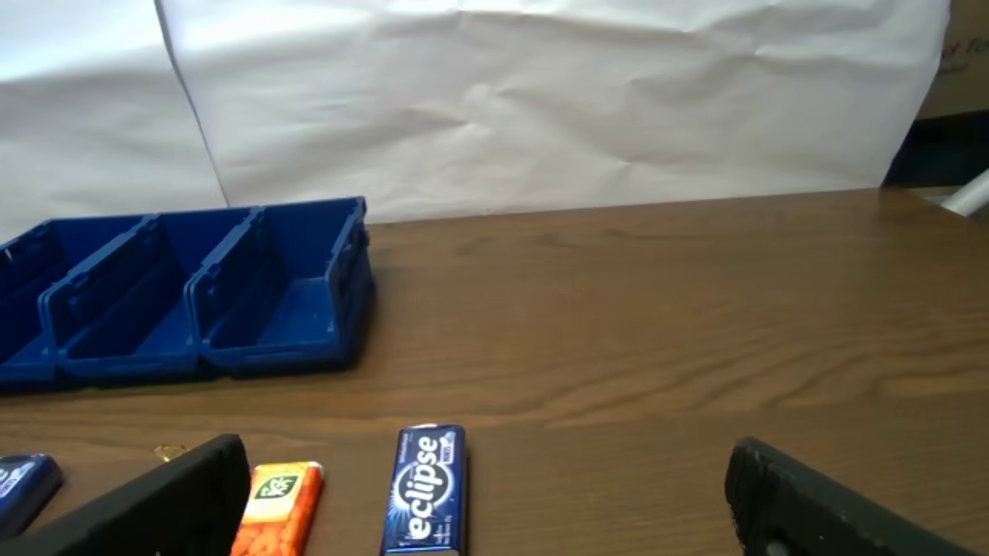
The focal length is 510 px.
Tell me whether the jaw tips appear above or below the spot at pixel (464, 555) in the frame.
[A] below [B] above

B

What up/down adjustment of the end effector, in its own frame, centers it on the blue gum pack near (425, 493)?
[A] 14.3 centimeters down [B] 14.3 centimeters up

A

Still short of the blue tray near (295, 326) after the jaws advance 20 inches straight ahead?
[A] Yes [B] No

B

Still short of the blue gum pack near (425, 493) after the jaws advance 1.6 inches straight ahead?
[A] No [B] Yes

B

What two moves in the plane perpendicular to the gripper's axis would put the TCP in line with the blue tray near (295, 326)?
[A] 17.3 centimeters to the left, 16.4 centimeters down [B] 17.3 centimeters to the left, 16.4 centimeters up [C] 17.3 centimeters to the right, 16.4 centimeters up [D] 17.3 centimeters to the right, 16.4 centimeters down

A

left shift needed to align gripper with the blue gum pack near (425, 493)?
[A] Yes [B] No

A

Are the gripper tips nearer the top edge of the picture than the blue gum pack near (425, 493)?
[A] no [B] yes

B

